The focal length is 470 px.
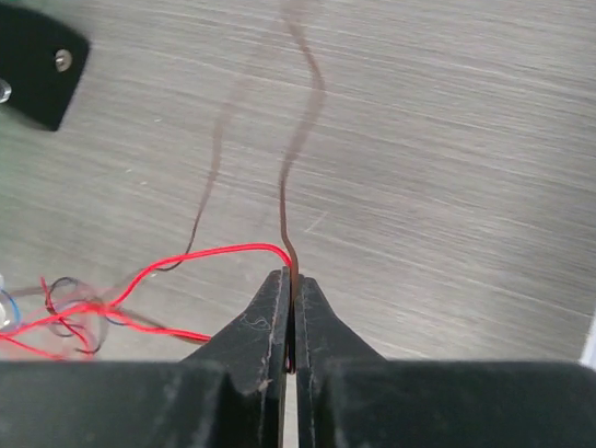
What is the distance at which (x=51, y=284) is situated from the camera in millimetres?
480

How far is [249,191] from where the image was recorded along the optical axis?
0.444m

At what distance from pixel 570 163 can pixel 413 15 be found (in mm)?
187

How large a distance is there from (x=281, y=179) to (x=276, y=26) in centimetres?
14.9

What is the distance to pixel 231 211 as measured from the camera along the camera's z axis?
1.461 ft

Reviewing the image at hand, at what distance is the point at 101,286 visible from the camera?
1.532ft

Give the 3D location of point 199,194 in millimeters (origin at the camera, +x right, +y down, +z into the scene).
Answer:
(-94, -28, 454)

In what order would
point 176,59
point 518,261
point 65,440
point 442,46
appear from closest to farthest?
point 65,440 < point 518,261 < point 442,46 < point 176,59

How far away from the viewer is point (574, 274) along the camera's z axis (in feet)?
1.233

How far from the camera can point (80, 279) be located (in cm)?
47.3

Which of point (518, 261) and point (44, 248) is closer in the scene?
point (518, 261)

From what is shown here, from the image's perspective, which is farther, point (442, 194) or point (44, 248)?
point (44, 248)

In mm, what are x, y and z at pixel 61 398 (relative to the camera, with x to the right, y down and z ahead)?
(-16, 12, 33)

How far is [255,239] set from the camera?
437 millimetres

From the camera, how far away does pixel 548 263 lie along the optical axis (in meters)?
0.381

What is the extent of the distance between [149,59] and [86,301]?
25.1 centimetres

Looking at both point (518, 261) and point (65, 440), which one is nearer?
point (65, 440)

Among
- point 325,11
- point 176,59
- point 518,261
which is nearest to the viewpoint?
point 518,261

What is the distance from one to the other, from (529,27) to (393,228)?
208 mm

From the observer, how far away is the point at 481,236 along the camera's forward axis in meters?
0.395

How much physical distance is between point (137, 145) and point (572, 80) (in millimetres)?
401

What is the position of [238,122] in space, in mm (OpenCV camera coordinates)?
(-56, -97, 454)

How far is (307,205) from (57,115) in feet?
0.921
